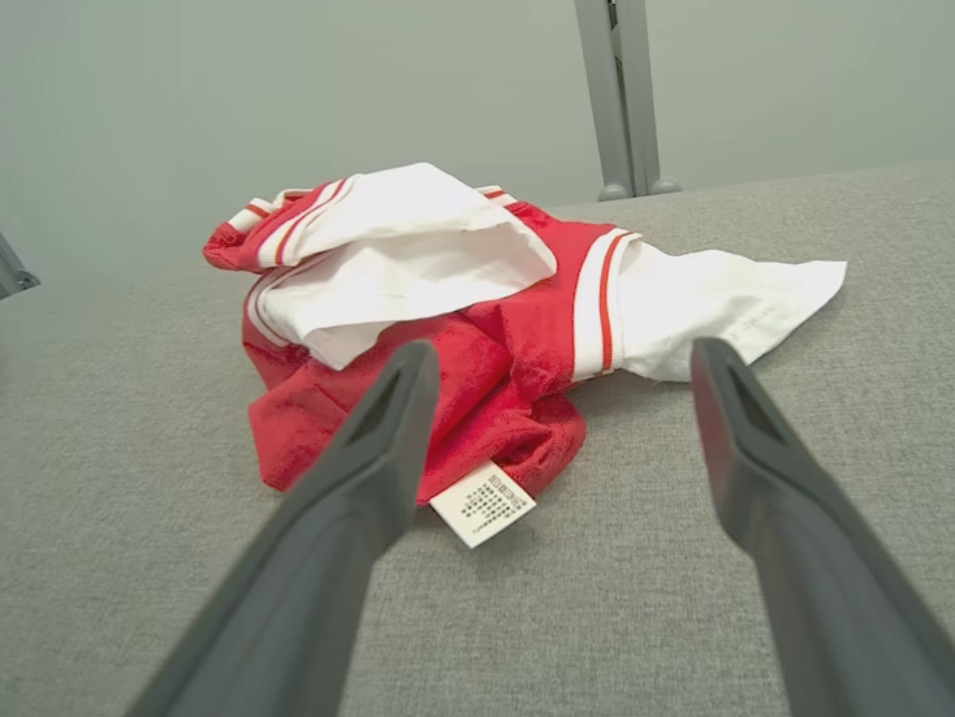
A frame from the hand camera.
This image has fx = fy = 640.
- Let's figure out how wide the small label at pixel (480,502) is. A rough figure will do.
- 1in
- Please report the distance between the lens and the small label at pixel (480,502). A rough figure will do.
- 9in
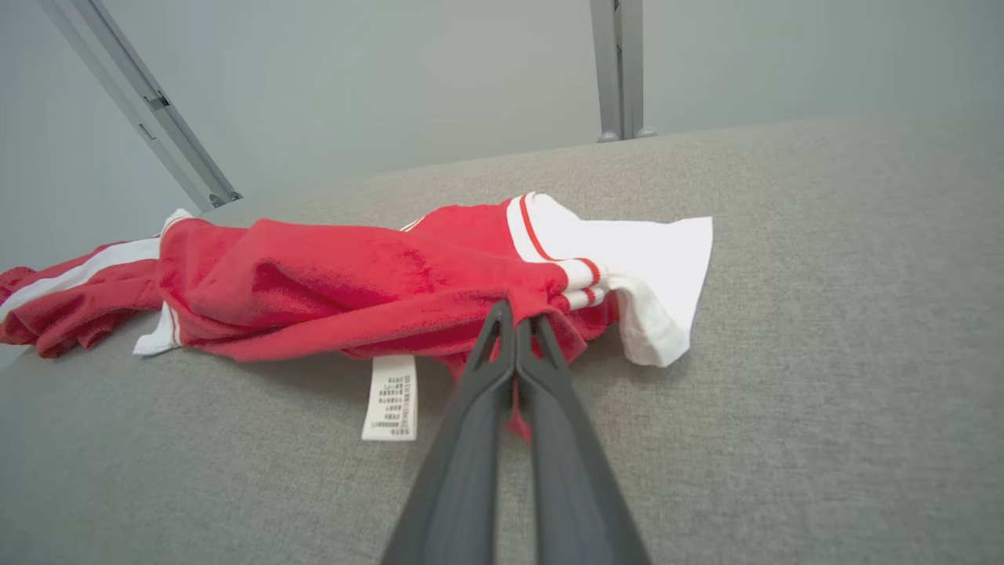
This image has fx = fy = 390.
- Please report the distance between the lens and the white care label at pixel (388,426). A rough figure will do.
- 5in
